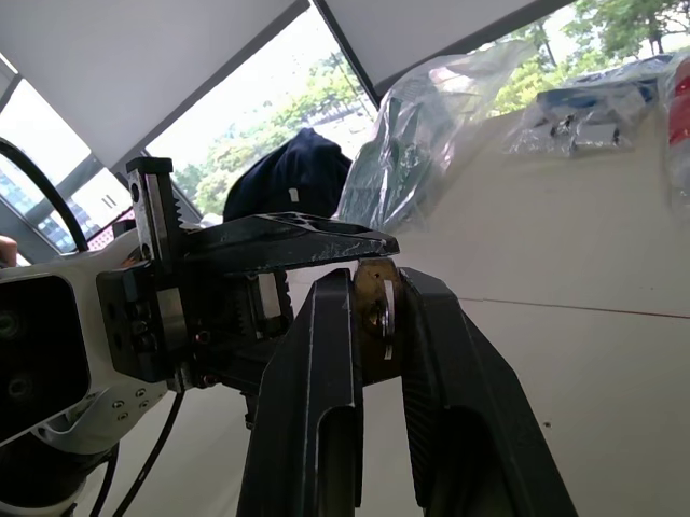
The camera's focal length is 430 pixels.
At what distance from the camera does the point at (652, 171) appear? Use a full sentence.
The distance from the camera to the point at (652, 171) is 0.324 meters.

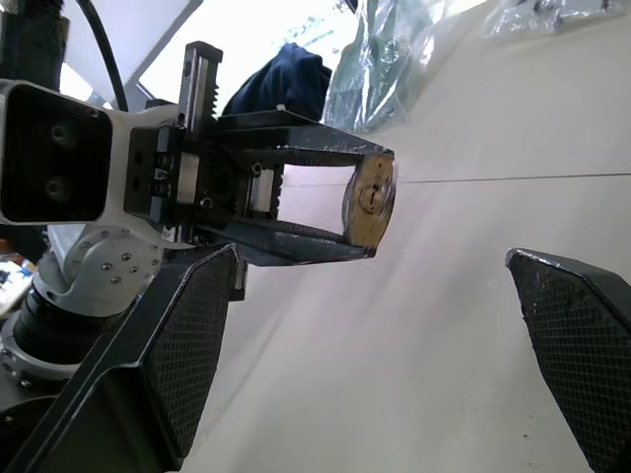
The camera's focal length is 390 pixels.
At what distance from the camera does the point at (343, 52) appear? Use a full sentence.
The distance from the camera to the point at (343, 52) is 0.526 meters.

